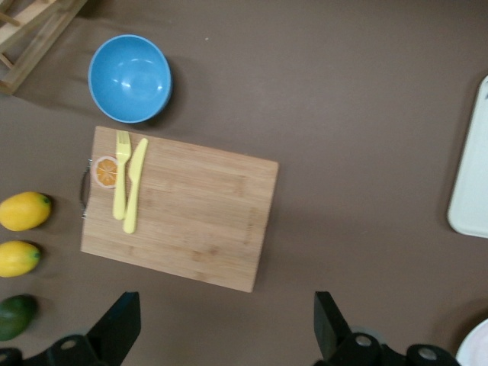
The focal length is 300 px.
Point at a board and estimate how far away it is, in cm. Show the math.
Position in the image: (198, 220)
Opposite edges: (88, 190), (265, 227)
Size in the image = sqrt((265 - 88)**2 + (227 - 190)**2) = 181 px
Real size ~ 33.0 cm
Depth = focal length * real size / size in the image = 300 * 33.0 / 181 = 54.7 cm
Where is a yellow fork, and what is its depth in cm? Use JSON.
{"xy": [121, 174], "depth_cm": 52.3}
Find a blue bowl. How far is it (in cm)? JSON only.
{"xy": [129, 78], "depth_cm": 50.8}
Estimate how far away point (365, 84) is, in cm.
48.3
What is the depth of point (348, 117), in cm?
49.2
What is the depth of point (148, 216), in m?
0.535
